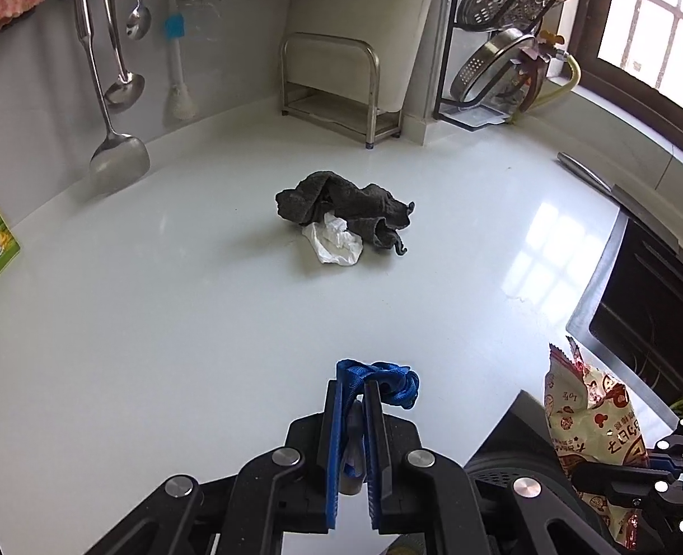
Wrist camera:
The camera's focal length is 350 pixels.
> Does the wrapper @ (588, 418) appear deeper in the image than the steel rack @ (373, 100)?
no
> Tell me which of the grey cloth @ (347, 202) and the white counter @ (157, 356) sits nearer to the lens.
white counter
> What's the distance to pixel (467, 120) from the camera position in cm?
48.9
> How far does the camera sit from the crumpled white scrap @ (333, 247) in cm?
32.5
